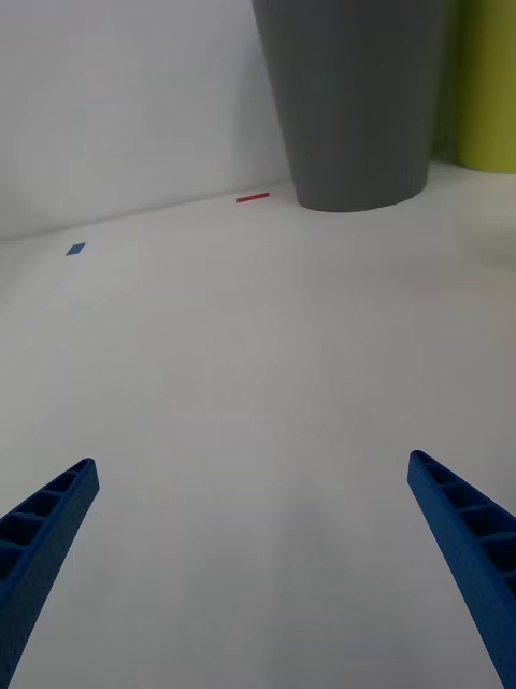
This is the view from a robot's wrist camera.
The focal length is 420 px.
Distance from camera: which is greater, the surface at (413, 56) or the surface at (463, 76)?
the surface at (463, 76)
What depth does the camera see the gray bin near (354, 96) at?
40 cm
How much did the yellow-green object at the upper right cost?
Can't tell from the photo.
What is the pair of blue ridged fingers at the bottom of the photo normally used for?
They are normally used for gripping and picking up objects.
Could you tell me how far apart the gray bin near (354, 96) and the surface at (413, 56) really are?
6 cm
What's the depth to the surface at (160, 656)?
15 cm
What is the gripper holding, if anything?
Nothing, it's empty.
